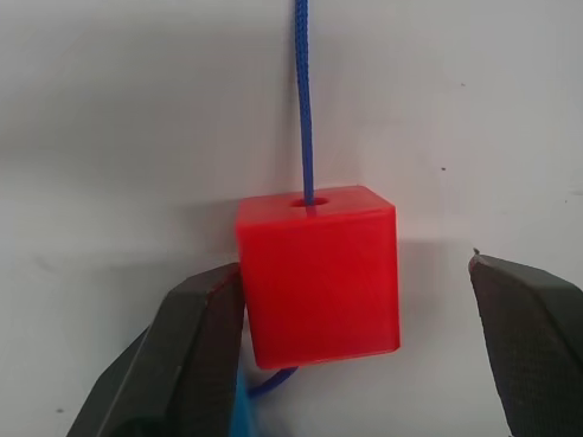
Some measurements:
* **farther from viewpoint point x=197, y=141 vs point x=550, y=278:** point x=197, y=141
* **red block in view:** yes
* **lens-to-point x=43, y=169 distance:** 102 millimetres
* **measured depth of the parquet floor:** not in frame
